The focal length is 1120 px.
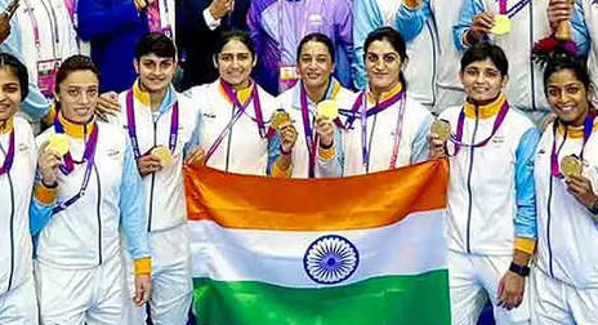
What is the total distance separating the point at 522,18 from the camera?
19.7 ft

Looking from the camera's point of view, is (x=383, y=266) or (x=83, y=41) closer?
(x=383, y=266)

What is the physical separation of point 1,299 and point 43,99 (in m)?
1.36

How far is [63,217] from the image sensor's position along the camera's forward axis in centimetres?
559

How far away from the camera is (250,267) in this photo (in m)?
6.04

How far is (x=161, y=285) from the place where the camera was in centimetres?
622

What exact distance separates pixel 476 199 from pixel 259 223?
1.15m

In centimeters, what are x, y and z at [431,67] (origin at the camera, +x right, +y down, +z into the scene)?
(77, -55, 654)

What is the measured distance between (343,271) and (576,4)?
184cm

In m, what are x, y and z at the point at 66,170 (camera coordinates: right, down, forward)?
(-1.15, 0.04, 5.52)

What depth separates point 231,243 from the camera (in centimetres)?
603

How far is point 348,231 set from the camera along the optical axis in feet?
19.6

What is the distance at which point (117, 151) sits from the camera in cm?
568

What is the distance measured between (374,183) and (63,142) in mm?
1668

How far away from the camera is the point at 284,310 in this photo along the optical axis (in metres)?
6.05

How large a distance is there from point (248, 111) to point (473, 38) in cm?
130

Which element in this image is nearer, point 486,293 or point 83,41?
point 486,293

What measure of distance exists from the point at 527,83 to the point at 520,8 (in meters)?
0.41

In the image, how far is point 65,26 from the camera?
6.54m

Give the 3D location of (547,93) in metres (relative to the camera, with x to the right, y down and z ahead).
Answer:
(1.21, -0.34, 5.46)

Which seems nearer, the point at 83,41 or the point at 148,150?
the point at 148,150
